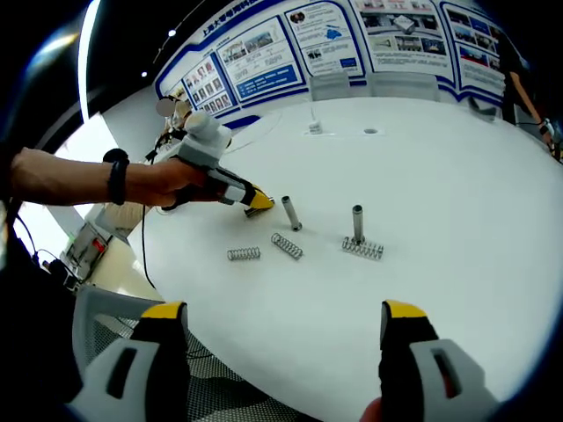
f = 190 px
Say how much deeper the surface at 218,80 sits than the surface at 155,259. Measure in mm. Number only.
1924
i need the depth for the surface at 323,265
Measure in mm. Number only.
222
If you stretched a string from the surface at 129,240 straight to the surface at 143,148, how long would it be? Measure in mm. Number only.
4174
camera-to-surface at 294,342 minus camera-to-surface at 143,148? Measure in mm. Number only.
-2992
